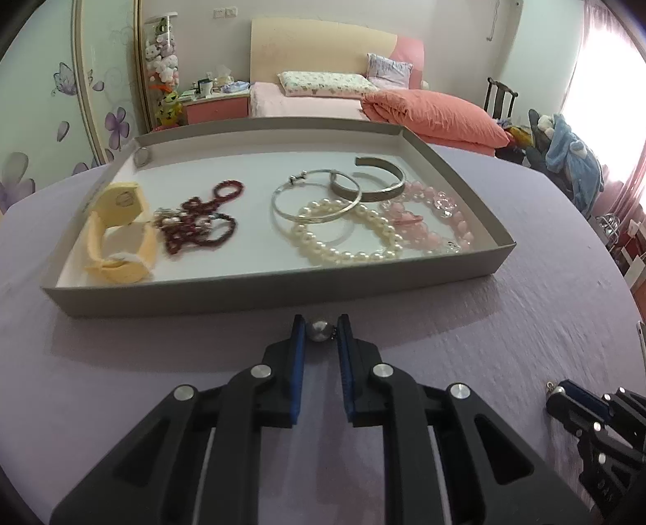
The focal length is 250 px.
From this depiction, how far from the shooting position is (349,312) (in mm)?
141

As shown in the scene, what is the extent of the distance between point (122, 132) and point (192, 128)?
160.0 cm

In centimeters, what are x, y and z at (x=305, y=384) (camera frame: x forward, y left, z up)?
(11.3, 0.8, -5.9)

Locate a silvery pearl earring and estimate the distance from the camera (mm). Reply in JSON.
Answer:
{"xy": [318, 330], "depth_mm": 124}

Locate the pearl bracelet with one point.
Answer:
(351,235)

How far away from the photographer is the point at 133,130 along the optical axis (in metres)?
1.25

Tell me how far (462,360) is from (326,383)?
8.2 centimetres

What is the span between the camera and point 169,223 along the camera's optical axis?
0.515 ft

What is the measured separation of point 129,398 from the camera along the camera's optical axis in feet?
0.29

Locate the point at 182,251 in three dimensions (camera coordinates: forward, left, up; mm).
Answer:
(152, 95, 7)

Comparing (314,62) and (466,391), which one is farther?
(314,62)

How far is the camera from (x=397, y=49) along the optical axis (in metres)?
1.49

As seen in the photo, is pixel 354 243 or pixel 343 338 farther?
pixel 354 243

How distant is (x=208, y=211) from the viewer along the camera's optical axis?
6.90 inches

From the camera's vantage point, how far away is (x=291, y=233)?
0.572ft

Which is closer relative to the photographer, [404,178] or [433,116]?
[404,178]

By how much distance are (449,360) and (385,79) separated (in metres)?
2.15

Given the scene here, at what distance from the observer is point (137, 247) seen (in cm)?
14.5

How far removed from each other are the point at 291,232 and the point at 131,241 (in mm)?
123
